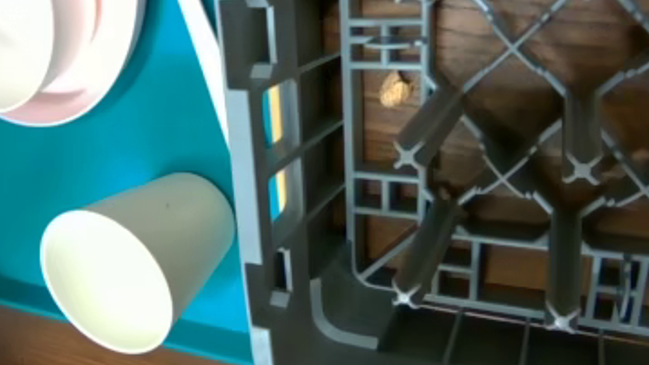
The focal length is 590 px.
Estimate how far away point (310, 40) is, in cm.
24.2
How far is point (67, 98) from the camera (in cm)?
34.0
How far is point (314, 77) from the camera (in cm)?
24.8
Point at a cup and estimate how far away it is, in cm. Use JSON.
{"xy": [129, 262], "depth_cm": 27.0}
